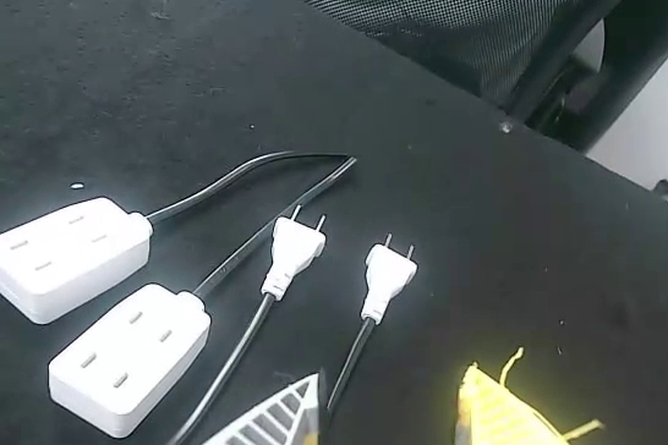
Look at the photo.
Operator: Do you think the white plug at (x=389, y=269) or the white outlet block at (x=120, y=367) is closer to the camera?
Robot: The closer one is the white outlet block.
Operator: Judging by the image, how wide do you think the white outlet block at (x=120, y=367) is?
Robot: Roughly 0.032 m.
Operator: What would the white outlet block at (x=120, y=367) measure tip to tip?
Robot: I'd say 0.056 m.
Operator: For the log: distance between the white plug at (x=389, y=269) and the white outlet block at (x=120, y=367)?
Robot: That's roughly 0.124 m.
